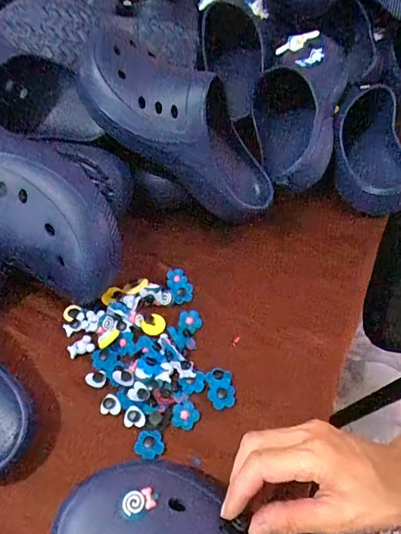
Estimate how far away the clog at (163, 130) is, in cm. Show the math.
Endpoints: (84, 47), (273, 191)
Real span ~ 27.3 cm
Span in the image = sqrt((273 - 84)**2 + (191 - 47)**2) = 238 px
Focal length ~ 430 px
Depth = focal length * real span / span in the image = 430 * 27.3 / 238 = 49.3 cm
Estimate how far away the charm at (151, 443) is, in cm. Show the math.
Endpoints: (133, 447), (165, 447)
Real span ~ 2.7 cm
Span in the image = 165 - 133 = 32 px
Depth = focal length * real span / span in the image = 430 * 2.7 / 32 = 36.3 cm
